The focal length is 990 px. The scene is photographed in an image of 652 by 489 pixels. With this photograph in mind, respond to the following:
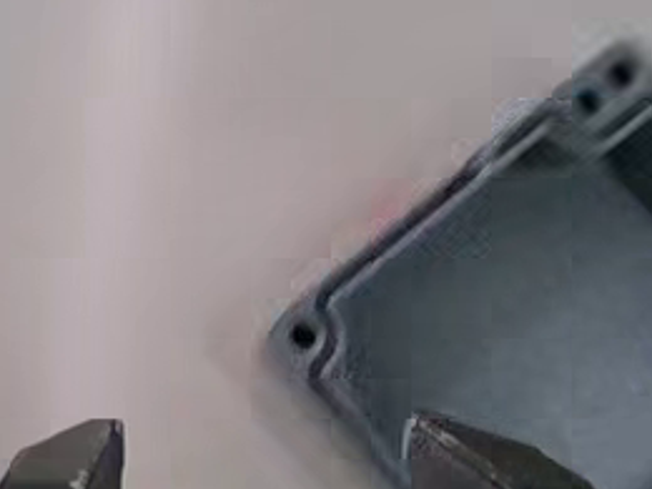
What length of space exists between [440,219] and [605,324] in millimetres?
35

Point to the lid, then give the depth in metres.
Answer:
(575, 344), 0.172 metres

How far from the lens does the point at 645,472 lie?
16.8cm

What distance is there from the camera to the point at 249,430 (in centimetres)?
15.7

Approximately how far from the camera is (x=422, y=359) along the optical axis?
0.545ft

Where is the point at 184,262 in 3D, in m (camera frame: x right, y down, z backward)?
(-0.024, 0.003, -0.165)

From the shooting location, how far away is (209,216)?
0.550ft

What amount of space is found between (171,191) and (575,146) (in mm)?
66

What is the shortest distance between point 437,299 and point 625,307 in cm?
3.3

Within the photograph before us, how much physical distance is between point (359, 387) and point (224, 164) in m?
0.04

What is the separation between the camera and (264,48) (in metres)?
0.18

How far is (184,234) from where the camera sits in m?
0.17

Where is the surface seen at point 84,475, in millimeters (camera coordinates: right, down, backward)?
(-19, 18, -74)

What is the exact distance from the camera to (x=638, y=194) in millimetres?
180

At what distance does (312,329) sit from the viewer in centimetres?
16.0
